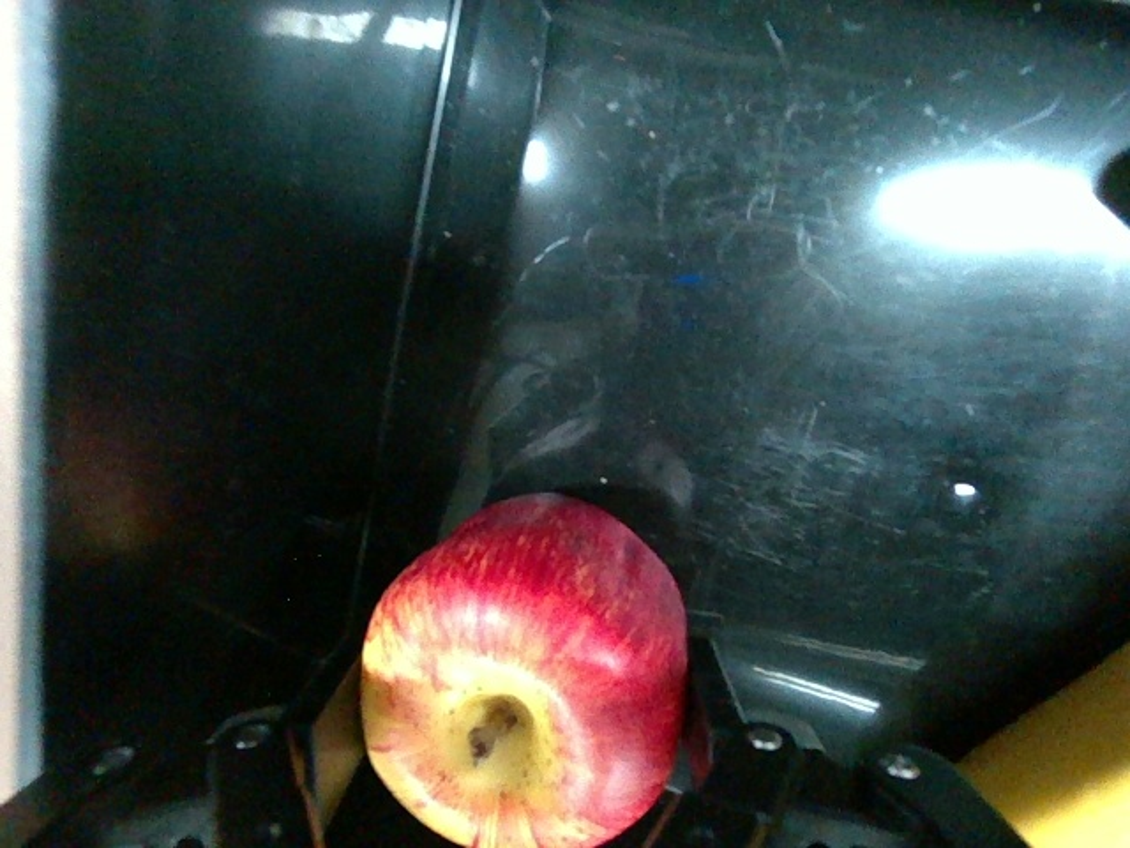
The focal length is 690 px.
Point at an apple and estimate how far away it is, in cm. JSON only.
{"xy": [525, 668], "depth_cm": 12.2}
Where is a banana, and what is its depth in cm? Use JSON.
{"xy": [1067, 788], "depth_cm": 15.1}
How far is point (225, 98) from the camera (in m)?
0.104
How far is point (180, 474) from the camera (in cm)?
11.9
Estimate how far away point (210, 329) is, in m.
0.116
